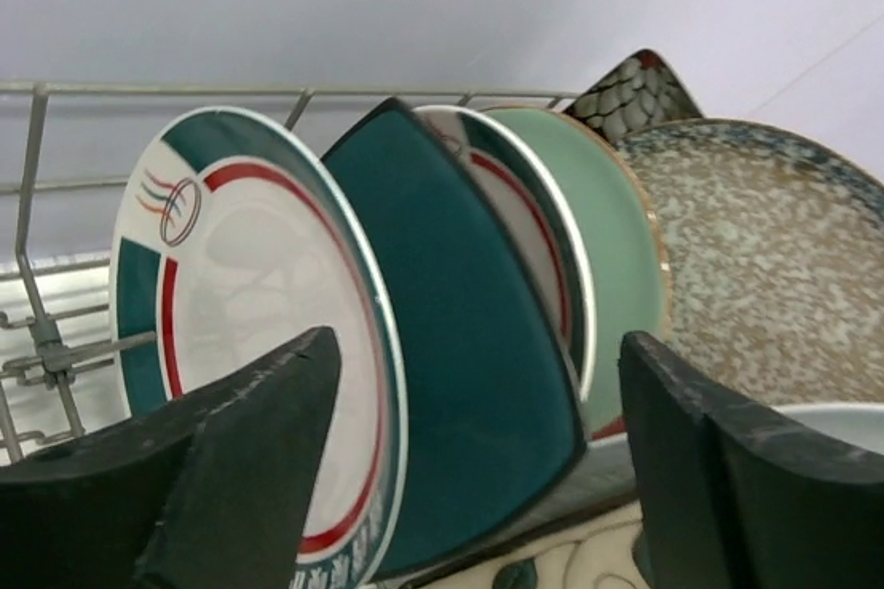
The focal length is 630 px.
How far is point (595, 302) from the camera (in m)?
0.325
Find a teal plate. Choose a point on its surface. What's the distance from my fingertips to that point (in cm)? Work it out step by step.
Where the fingertips would meet: at (475, 343), depth ≈ 14.9 cm
Teal plate: at (495, 422), depth ≈ 24.3 cm
Ahead = object depth − fingertip depth = 24.3 − 14.9 = 9.4 cm
Right of the fingertips ≈ 0.4 cm
Down from the fingertips ≈ 4.1 cm
Straight-line distance = √(ahead² + right² + down²) = √(9.4² + 0.4² + 4.1²) = 10.3 cm
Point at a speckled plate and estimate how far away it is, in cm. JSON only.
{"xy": [817, 294], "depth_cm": 32.0}
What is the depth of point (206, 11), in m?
0.244
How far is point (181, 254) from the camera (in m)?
0.274
